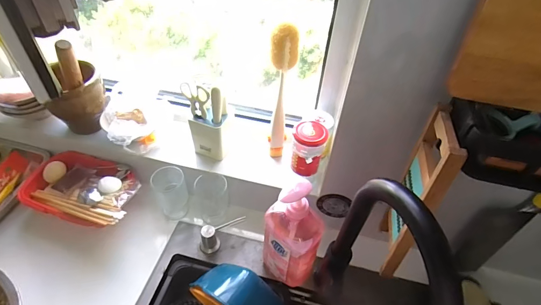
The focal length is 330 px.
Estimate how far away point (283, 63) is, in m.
0.599
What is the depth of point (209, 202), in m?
0.696
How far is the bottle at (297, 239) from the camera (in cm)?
55.6
